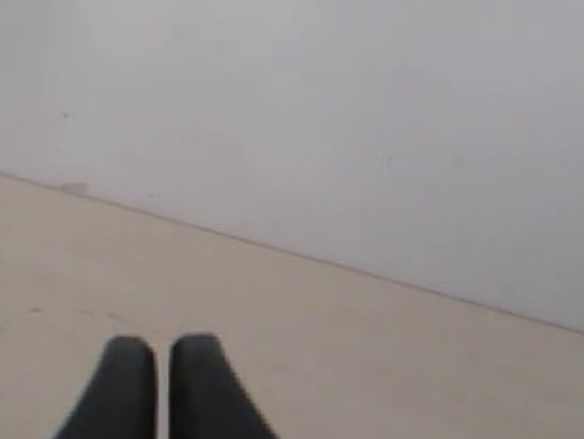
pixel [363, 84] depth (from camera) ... 606 millimetres
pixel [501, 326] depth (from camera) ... 702 millimetres
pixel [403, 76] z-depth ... 598 millimetres
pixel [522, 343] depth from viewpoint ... 692 millimetres
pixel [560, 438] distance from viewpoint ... 630 millimetres
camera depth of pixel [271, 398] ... 596 millimetres
